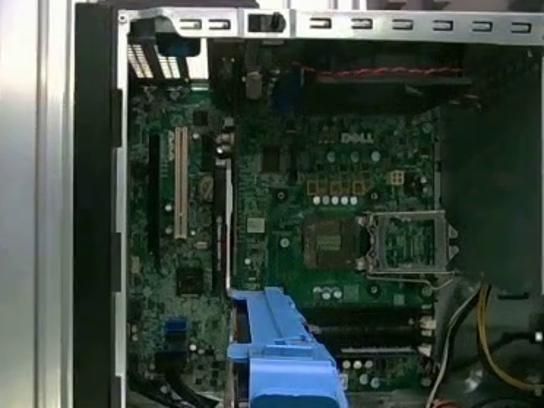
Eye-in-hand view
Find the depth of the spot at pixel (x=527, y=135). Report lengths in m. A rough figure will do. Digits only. 0.35
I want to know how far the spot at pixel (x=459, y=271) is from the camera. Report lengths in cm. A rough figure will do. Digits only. 44
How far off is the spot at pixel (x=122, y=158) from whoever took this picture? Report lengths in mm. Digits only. 302
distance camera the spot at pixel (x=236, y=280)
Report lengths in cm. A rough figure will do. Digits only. 46
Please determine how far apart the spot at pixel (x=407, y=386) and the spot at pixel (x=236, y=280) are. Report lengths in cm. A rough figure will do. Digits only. 16
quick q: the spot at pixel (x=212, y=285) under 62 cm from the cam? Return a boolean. true
